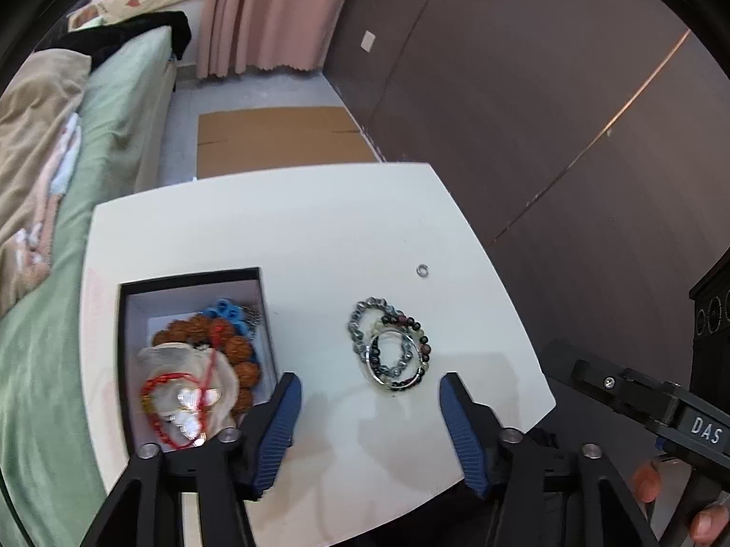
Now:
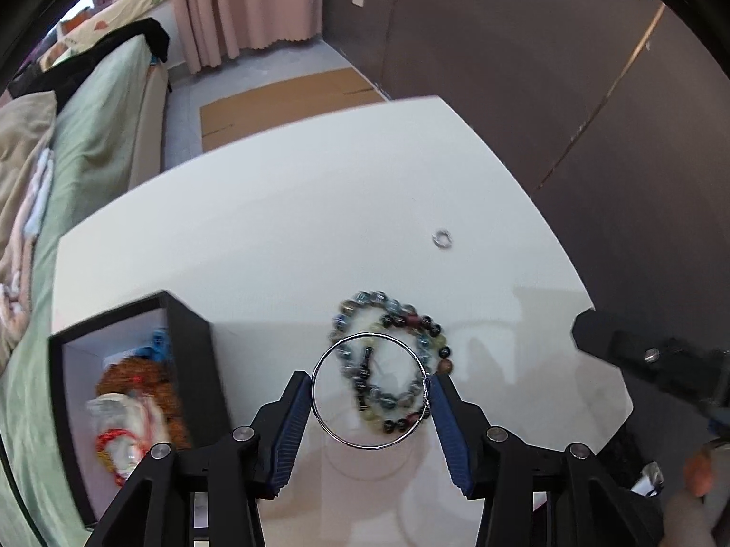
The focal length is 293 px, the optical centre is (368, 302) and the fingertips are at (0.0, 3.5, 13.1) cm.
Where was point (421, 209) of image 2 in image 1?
[409, 247]
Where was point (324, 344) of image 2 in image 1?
[343, 329]
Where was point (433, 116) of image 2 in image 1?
[423, 182]
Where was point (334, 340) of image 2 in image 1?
[350, 327]
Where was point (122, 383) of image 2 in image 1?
[193, 333]
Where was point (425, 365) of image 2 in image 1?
[408, 350]
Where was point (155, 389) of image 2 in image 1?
[229, 339]
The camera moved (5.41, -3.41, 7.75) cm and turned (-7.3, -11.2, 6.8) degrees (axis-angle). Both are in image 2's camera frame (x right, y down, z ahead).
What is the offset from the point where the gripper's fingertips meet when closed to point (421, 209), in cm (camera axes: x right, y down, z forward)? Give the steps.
Same point in image 1: (409, 247)
Lens distortion: small
Corrected for the turn = (409, 247) rotated by (7.3, 11.2, -6.8) degrees = (462, 195)
Disparity in x = 462 - 421 = 41 px
Pixels from centre = 462 - 368 = 94 px
Depth = (focal length * move right - pixels from centre * move ahead) / disparity = (293 * 5.41 - 94 * 7.75) / 41 = (1585.13 - 728.5) / 41 = 856.63 / 41 = 20.9 cm
Right of the camera ~ 4.0 cm
Down from the camera ~ -7.0 cm
From the fingertips = (right, down, depth) - fingertips = (4.0, -7.0, 20.9) - (0.0, 3.5, 13.1) = (4.0, -10.5, 7.8) cm
Between the fingers? no
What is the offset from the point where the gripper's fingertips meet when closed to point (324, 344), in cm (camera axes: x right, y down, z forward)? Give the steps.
Same point in image 1: (343, 329)
Lens distortion: small
Corrected for the turn = (343, 329) rotated by (7.3, 11.2, -6.8) degrees = (402, 291)
Disparity in x = 402 - 324 = 78 px
Pixels from centre = 402 - 368 = 34 px
Depth = (focal length * move right - pixels from centre * move ahead) / disparity = (293 * 5.41 - 34 * 7.75) / 78 = (1585.13 - 263.5) / 78 = 1321.63 / 78 = 16.9 cm
Right of the camera = (x - centre x) * depth / focal length = (324 - 368) * 16.9 / 293 = -2.5 cm
Down from the camera = (y - centre y) * depth / focal length = (344 - 302) * 16.9 / 293 = 2.4 cm
From the fingertips = (right, down, depth) - fingertips = (-2.5, 2.4, 16.9) - (0.0, 3.5, 13.1) = (-2.5, -1.1, 3.8) cm
Between the fingers? no
